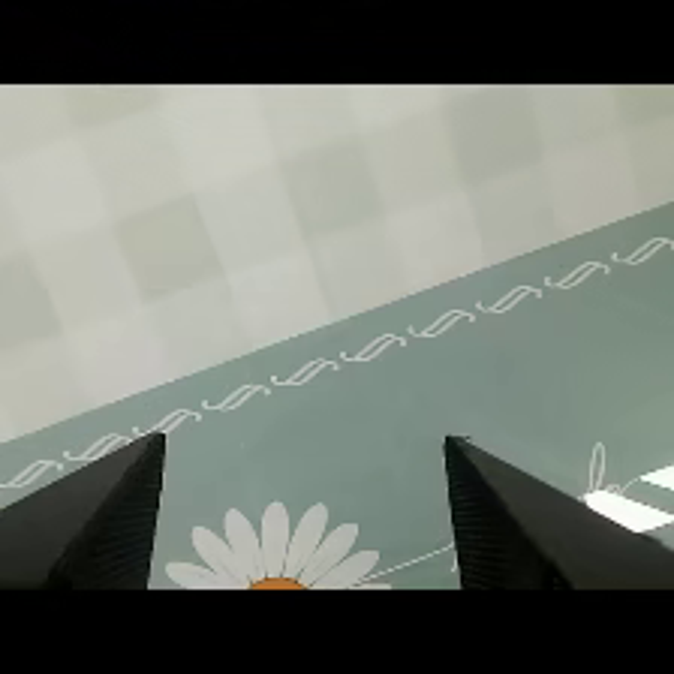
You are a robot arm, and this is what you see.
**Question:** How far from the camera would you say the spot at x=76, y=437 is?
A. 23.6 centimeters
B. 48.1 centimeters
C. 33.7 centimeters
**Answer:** C. 33.7 centimeters

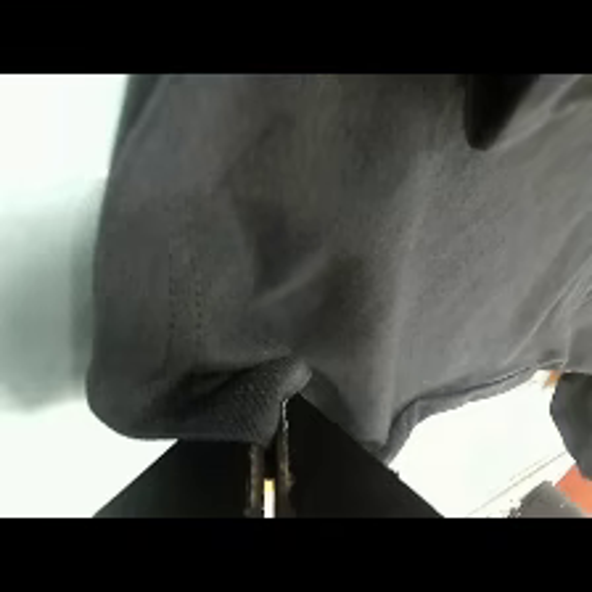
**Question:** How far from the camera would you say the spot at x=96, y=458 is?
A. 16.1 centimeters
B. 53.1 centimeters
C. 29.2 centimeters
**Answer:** A. 16.1 centimeters

